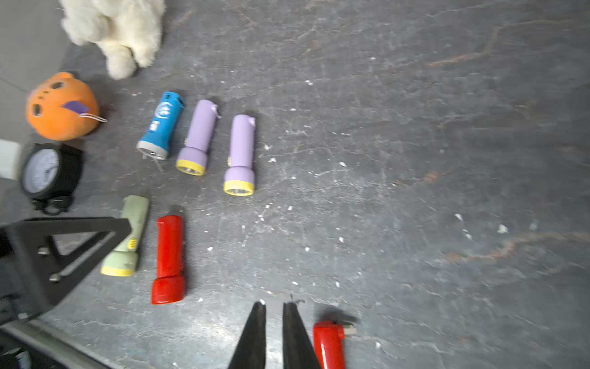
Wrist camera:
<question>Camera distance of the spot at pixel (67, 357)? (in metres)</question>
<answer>0.35</answer>
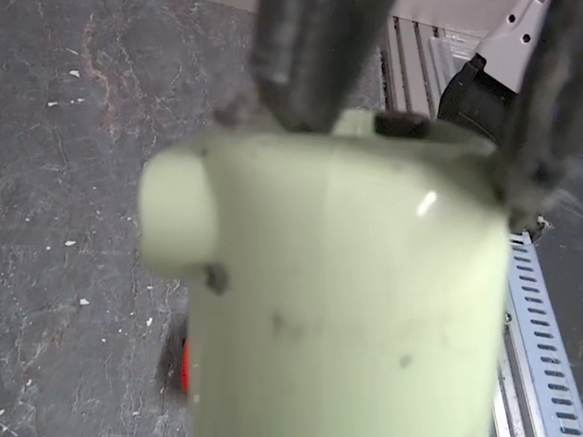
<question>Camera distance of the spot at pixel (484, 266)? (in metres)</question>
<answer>0.06</answer>
